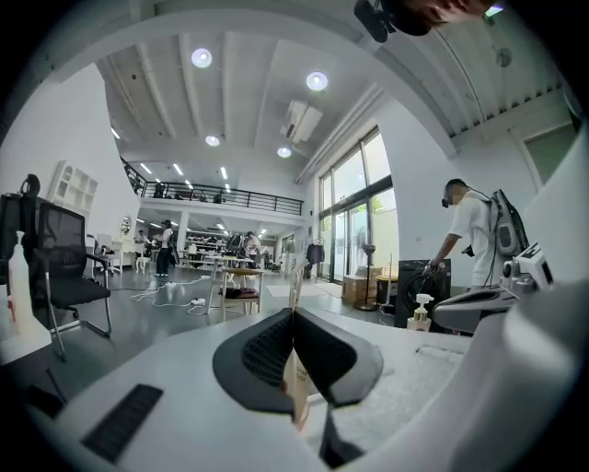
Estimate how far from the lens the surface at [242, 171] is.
Around 607.2 cm.
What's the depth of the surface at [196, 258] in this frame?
Somewhere near 506.6 cm.
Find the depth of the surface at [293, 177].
The depth is 670.1 cm.
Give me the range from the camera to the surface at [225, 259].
Estimated at 164.9 cm.
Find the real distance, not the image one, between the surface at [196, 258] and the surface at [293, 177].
Around 582.3 cm, point to point.
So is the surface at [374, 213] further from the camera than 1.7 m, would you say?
Yes
